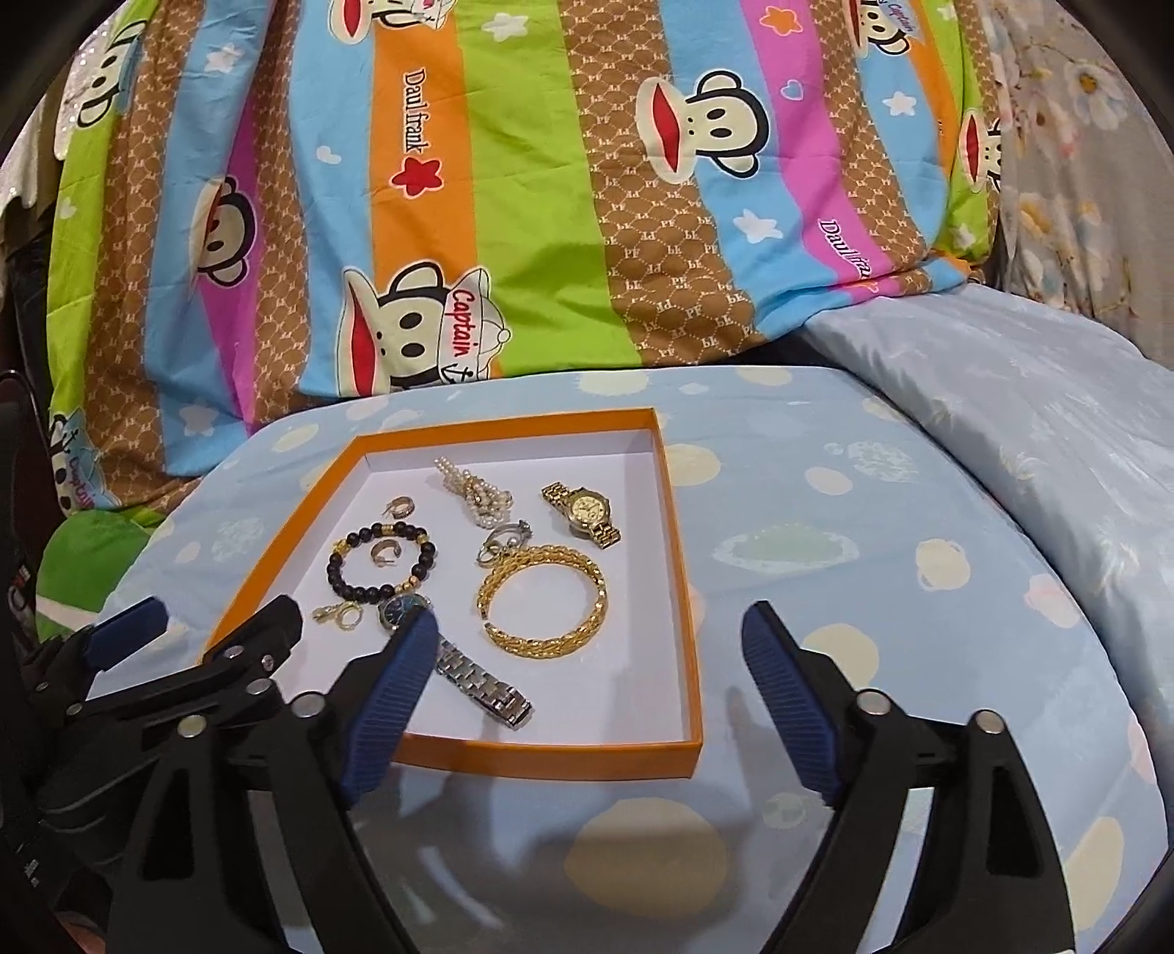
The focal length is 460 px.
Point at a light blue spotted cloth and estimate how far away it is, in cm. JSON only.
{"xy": [817, 505], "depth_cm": 23.0}
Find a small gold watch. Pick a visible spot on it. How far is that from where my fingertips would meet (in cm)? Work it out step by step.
Where the fingertips would meet: at (593, 619), depth ≈ 12.9 cm
Small gold watch: at (588, 511), depth ≈ 22.9 cm
Forward = object depth - fingertip depth = 22.9 - 12.9 = 10.0 cm
Right of the fingertips ≈ -0.2 cm
Down from the fingertips ≈ -2.7 cm
Distance = √(forward² + right² + down²) = √(10.0² + (-0.2)² + (-2.7)²) = 10.4 cm
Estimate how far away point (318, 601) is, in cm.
20.5
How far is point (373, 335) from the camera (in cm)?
46.2
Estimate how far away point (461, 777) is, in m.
0.132
